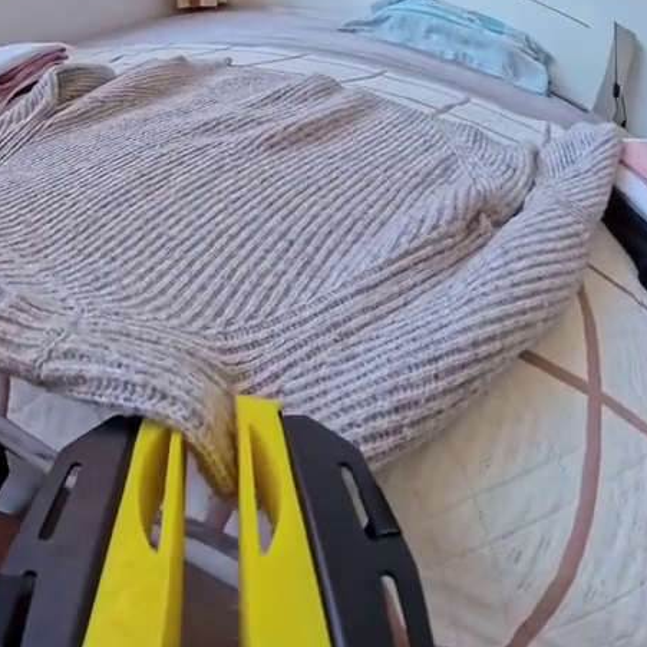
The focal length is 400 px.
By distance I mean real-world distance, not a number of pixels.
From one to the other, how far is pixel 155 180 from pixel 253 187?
0.076 m

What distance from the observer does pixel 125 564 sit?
5.7 centimetres

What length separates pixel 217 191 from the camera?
28.9cm

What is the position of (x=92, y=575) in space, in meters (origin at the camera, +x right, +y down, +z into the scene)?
(-0.041, 0.044, 0.053)

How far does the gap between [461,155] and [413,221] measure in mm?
242

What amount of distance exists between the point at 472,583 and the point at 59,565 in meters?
0.186

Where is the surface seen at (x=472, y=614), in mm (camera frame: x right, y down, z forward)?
(84, 133, 162)

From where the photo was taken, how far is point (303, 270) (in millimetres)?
240

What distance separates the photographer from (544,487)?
186mm

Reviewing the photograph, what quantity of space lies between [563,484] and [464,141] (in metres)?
0.439

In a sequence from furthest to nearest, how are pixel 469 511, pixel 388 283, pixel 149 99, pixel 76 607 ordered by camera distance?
1. pixel 149 99
2. pixel 388 283
3. pixel 469 511
4. pixel 76 607

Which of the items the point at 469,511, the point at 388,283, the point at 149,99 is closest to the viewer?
the point at 469,511

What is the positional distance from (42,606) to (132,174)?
1.069 ft

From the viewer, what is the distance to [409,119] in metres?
0.519

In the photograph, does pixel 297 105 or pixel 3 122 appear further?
pixel 297 105

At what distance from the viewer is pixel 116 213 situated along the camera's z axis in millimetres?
262

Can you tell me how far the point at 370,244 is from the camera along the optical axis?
0.257 meters

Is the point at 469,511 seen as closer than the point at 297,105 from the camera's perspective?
Yes

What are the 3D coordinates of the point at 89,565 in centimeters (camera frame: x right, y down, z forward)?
(-4.2, 4.3, 5.5)

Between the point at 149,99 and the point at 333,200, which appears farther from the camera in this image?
the point at 149,99

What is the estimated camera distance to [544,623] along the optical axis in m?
0.155

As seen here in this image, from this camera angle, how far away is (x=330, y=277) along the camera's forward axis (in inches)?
9.31

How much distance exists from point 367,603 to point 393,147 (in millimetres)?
434
